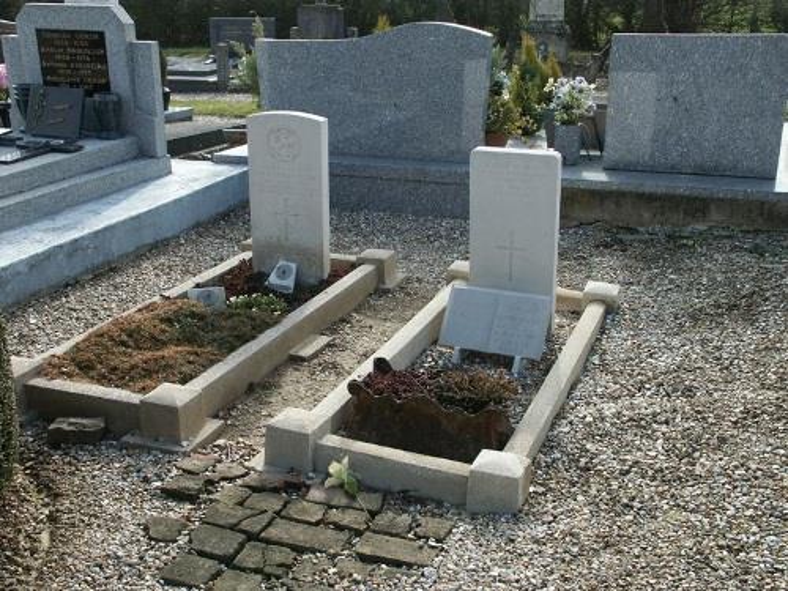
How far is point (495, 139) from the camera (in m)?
9.81
